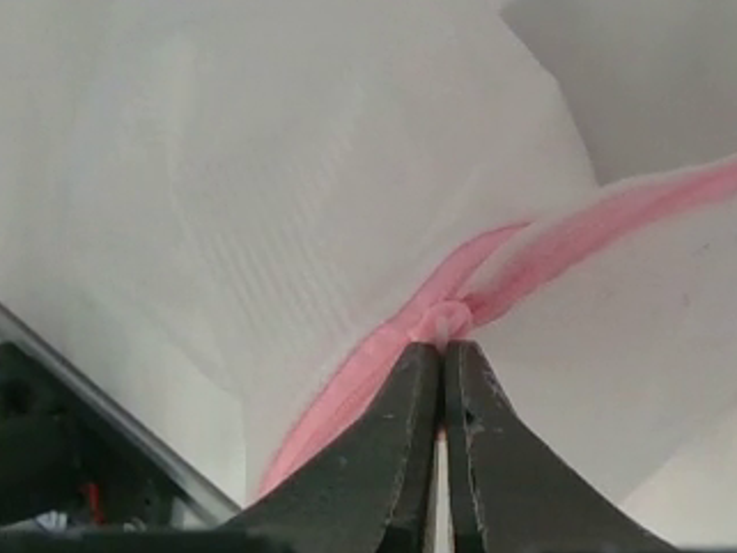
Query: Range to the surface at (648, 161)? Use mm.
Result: 286 millimetres
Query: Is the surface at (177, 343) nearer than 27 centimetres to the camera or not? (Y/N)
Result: N
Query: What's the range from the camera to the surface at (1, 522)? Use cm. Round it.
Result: 53 centimetres
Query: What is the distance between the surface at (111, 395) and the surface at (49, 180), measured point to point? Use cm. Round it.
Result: 14 centimetres
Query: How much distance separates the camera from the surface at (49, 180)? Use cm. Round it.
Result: 57 centimetres
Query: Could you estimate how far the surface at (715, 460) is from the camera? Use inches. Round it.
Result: 11 inches
